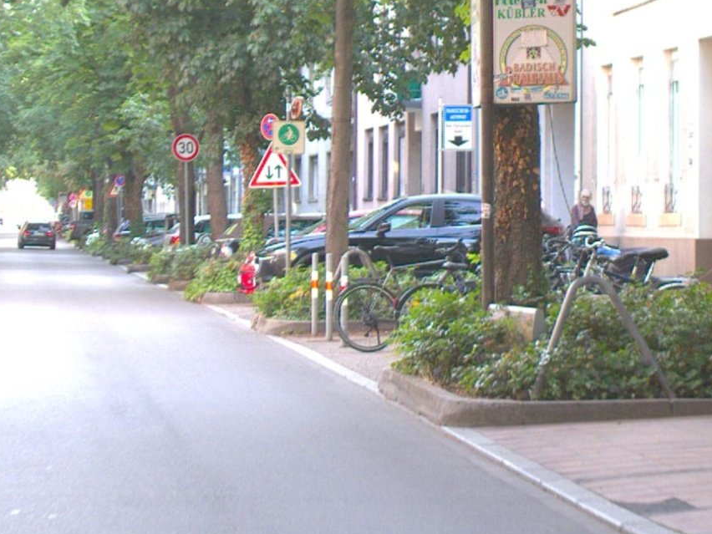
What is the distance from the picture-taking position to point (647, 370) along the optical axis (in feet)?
66.2

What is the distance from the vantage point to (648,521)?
14433mm

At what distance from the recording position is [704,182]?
42946 mm

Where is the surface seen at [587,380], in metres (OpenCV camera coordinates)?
(1.61, 0.79, 20.15)

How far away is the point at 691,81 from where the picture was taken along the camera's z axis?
1703 inches

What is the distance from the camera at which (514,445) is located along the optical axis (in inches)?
739

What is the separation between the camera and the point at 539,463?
17.5 meters

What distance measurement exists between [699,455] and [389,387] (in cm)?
771

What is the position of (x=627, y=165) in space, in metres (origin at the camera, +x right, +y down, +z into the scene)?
(4.53, -1.68, 48.12)

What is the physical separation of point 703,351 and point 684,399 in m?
0.38

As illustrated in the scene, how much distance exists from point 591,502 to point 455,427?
16.5ft

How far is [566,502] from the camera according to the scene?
15.6m

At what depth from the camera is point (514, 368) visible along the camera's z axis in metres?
20.8

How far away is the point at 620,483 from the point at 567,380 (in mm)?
3994

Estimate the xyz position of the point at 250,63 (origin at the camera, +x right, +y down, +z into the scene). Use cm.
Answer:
(-170, -324, 4578)

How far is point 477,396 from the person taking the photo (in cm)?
2155
